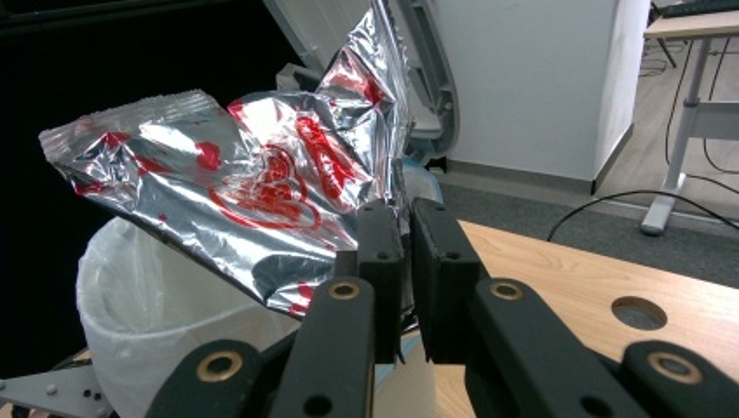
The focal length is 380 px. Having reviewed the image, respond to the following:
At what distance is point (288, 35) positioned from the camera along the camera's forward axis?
12.39 inches

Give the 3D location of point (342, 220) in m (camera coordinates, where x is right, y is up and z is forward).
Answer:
(-0.008, -0.003, 0.120)

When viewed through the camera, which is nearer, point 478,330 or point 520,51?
point 478,330

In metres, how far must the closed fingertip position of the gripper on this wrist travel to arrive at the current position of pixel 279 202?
0.041

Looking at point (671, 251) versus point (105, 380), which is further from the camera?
point (671, 251)

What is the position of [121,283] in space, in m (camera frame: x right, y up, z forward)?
(-0.155, -0.046, 0.236)

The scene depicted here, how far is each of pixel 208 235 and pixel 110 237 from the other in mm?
184

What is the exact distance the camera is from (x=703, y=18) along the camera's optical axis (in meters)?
1.136

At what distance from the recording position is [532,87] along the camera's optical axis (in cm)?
168.2

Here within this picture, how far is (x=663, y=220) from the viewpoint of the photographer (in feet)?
4.726

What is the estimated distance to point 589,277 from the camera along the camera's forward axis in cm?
46.5

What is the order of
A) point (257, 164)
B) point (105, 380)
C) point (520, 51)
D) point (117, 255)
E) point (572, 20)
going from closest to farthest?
point (257, 164) → point (105, 380) → point (117, 255) → point (572, 20) → point (520, 51)

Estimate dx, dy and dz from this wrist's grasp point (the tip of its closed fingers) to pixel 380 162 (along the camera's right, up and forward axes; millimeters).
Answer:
(-5, 24, 15)

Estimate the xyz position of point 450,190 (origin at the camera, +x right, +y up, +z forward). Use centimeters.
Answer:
(44.3, 10.3, 203.1)

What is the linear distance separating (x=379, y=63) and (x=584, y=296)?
42.0 centimetres

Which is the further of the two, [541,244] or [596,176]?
[596,176]

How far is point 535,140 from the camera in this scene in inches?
70.52

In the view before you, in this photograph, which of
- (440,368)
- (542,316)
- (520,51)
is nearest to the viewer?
(542,316)

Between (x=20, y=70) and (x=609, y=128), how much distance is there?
6.834 feet

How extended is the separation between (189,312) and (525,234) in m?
1.542

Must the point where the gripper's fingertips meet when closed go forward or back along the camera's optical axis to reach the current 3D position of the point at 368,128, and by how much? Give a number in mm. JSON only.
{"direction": "forward", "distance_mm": 23}

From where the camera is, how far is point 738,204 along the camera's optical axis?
1.502 m

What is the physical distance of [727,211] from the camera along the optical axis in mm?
1473

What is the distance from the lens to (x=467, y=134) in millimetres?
2002

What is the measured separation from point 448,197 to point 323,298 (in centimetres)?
195.7

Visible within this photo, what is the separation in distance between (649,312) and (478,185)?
5.381 ft

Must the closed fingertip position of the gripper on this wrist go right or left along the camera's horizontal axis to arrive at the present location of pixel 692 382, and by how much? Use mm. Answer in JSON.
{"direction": "right", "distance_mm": 36}
